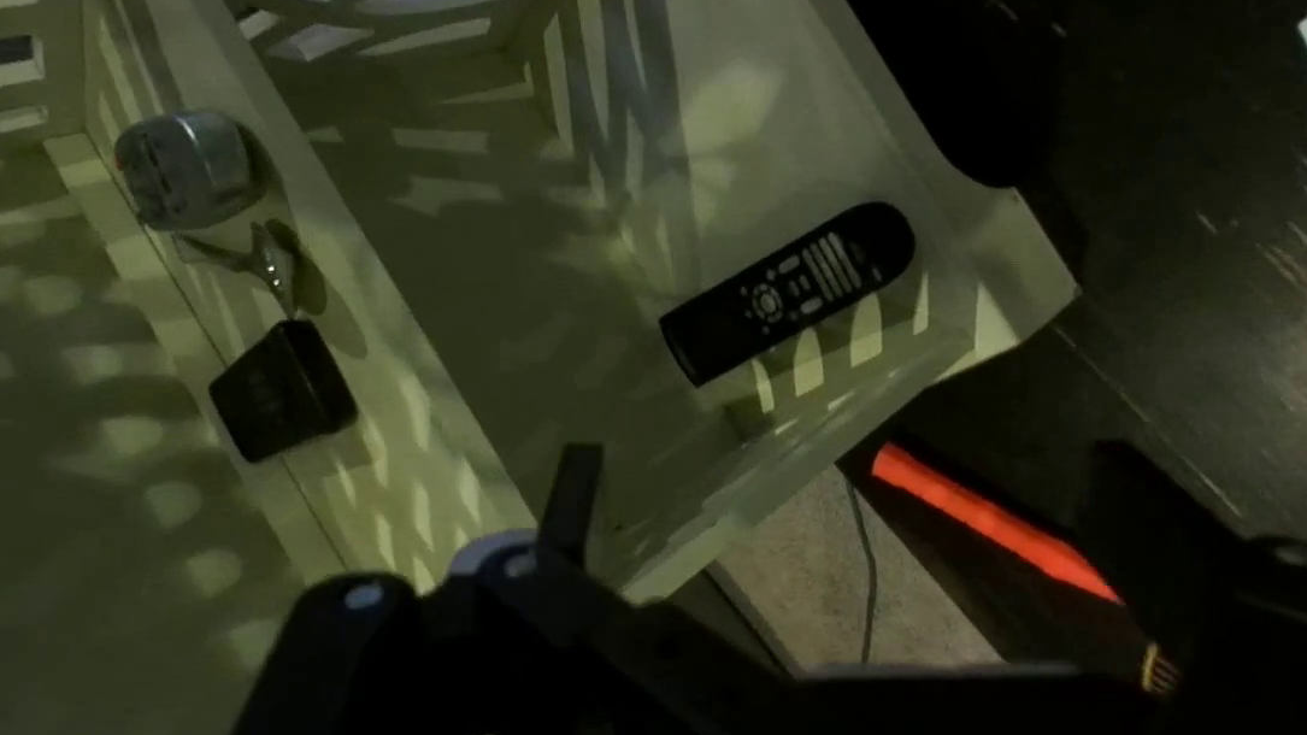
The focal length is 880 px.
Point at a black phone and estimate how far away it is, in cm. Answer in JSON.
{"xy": [283, 395], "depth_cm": 39.6}
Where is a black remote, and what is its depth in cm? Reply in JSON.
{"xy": [789, 293], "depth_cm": 58.0}
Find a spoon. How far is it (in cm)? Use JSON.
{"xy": [280, 265], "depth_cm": 36.6}
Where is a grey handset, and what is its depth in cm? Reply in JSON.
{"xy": [184, 170], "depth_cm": 35.0}
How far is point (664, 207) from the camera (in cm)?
66.8
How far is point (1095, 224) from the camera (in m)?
0.550
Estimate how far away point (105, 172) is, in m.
0.518
